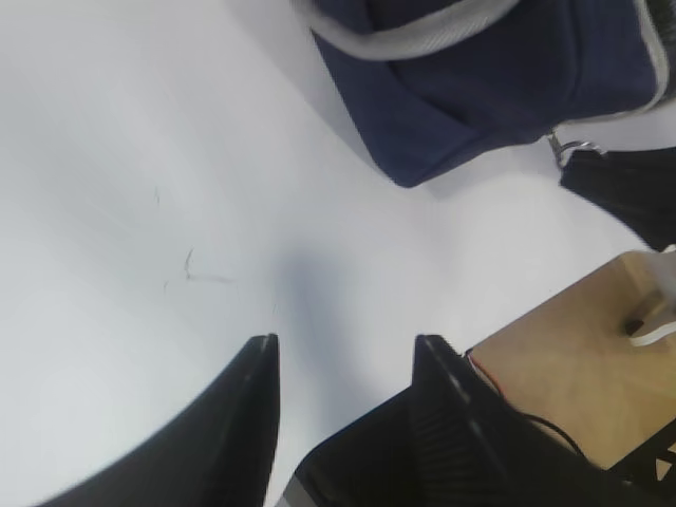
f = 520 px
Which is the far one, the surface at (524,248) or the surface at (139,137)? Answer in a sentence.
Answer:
The surface at (524,248) is farther.
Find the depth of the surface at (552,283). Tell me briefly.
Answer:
42.8 cm or so.
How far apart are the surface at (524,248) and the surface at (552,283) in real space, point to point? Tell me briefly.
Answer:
roughly 3.9 cm
